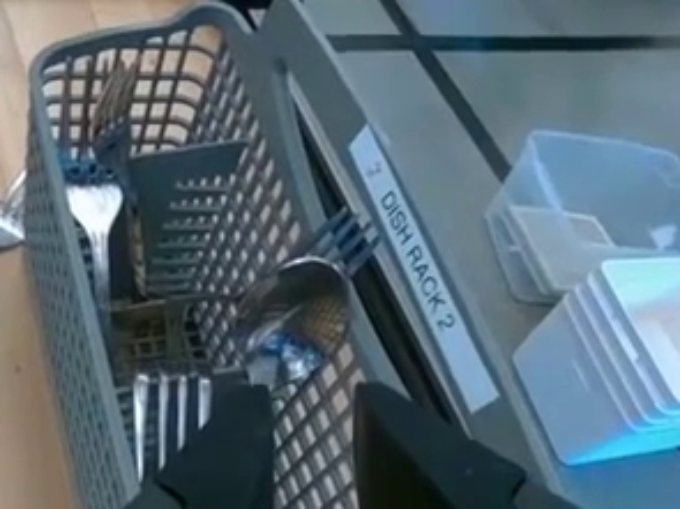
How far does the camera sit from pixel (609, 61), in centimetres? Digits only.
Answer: 262.0
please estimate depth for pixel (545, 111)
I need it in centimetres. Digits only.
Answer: 228.9
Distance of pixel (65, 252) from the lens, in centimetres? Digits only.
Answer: 27.8
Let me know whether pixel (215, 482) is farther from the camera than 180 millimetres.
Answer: No
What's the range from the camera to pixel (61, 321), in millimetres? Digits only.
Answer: 311
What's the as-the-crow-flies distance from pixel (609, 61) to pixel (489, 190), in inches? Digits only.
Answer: 36.8
